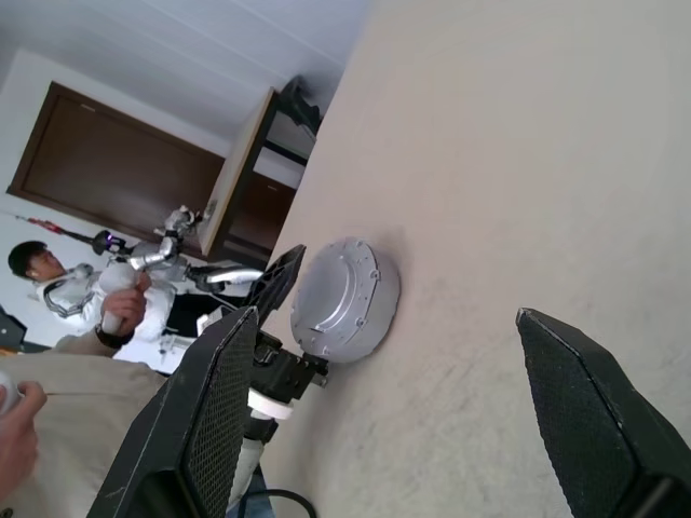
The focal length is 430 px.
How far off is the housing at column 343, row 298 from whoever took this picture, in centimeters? 32.5cm
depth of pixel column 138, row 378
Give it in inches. 30.2in
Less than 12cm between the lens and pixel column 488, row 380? no
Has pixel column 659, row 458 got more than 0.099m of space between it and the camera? no
